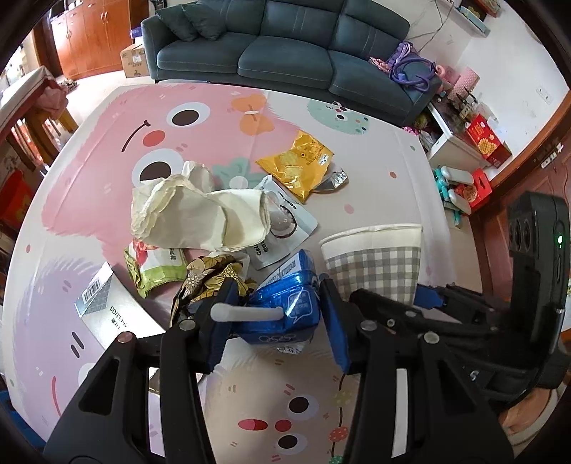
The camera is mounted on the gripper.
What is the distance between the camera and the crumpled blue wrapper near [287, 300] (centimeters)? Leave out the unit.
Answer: 10.2
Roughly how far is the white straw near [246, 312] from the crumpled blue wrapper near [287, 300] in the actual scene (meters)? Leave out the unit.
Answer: 0.024
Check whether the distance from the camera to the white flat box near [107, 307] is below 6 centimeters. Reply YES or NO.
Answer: NO
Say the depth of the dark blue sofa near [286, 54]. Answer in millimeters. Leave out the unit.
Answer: 1179
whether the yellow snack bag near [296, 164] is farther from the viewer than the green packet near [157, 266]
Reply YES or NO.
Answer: YES
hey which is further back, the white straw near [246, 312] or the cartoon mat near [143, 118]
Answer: cartoon mat
